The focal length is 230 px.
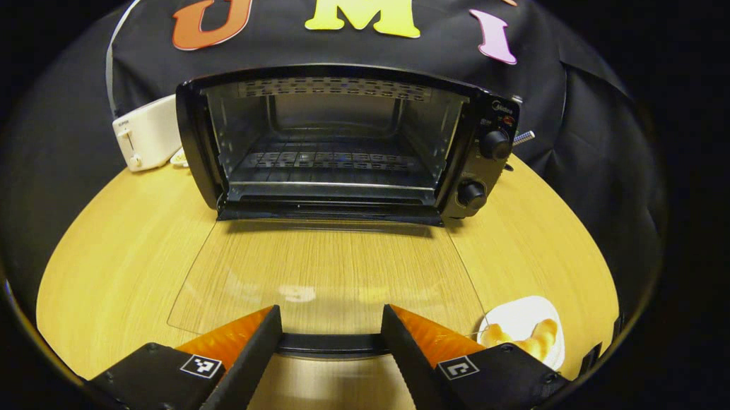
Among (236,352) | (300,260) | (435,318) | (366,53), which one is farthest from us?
(366,53)

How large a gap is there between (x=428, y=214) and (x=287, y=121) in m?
0.310

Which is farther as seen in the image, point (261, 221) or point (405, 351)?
point (261, 221)

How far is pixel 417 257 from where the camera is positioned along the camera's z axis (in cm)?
22.7

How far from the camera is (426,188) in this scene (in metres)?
0.249

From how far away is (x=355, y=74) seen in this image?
0.156 metres

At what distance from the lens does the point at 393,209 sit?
0.810 feet

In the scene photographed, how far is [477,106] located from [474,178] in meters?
0.085

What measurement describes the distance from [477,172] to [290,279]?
0.720 ft

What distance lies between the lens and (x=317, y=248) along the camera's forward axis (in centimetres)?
22.3

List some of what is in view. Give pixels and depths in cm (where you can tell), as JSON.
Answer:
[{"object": "glass door", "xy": [325, 272]}, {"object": "door handle", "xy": [331, 344], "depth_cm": 13.4}]

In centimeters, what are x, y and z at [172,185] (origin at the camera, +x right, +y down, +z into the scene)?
(-32.5, -4.6, 28.3)

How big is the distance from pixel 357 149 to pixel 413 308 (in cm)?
26.1

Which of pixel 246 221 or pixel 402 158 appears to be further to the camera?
pixel 402 158

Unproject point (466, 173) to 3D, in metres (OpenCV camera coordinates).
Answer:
(0.104, -0.037, 0.214)

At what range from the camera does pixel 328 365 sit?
127mm

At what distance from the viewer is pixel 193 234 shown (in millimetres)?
211

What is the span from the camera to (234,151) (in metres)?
0.232
